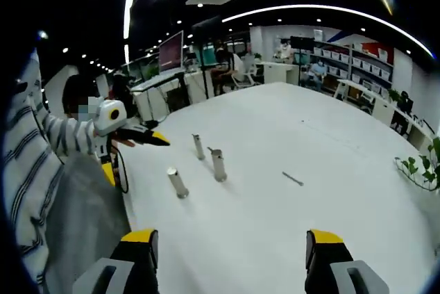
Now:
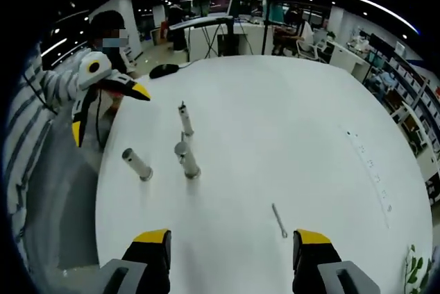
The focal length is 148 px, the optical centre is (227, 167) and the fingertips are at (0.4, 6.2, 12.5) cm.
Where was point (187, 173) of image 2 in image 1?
[220, 177]
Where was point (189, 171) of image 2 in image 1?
[222, 173]
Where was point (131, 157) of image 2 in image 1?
[176, 171]
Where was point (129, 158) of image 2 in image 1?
[175, 172]
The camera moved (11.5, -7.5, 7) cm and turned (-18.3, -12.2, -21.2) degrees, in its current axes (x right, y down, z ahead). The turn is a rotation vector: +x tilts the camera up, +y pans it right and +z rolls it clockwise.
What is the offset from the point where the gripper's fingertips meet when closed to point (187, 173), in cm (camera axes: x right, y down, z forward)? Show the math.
Match in image 1: (220, 177)
Lens distortion: small
With the camera's turn undone = (220, 177) rotated by (18.3, 12.2, 21.2) degrees = (257, 132)
Shift in x = 257 - 187 = 70 px
Pixels from centre = 257 - 227 = 30 px
Depth = (focal length * move right - pixels from centre * move ahead) / shift = (148 * 11.5 - 30 * 7) / 70 = (1702 - 210) / 70 = 1492 / 70 = 21.3 cm
Right of the camera = (x - centre x) * depth / focal length = (187 - 227) * 21.3 / 148 = -5.8 cm
Down from the camera = (y - centre y) * depth / focal length = (173 - 167) * 21.3 / 148 = 0.9 cm
Offset = (right, down, depth) - fingertips = (-5.8, 0.9, 21.3) - (0.4, 6.2, 12.5) = (-6.2, -5.3, 8.8) cm
If I closed now, would that point be between the fingertips? no
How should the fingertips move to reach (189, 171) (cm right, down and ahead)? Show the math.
Match in image 1: (222, 173)
Lens distortion: small
With the camera's turn undone = (222, 173) rotated by (18.3, 12.2, 21.2) degrees = (261, 129)
Shift in x = 261 - 189 = 72 px
Pixels from centre = 261 - 227 = 34 px
Depth = (focal length * move right - pixels from centre * move ahead) / shift = (148 * 11.5 - 34 * 7) / 72 = (1702 - 238) / 72 = 1464 / 72 = 20.3 cm
Right of the camera = (x - centre x) * depth / focal length = (189 - 227) * 20.3 / 148 = -5.2 cm
Down from the camera = (y - centre y) * depth / focal length = (171 - 167) * 20.3 / 148 = 0.5 cm
Offset = (right, down, depth) - fingertips = (-5.2, 0.5, 20.3) - (0.4, 6.2, 12.5) = (-5.6, -5.7, 7.8) cm
If I closed now, would that point be between the fingertips? no
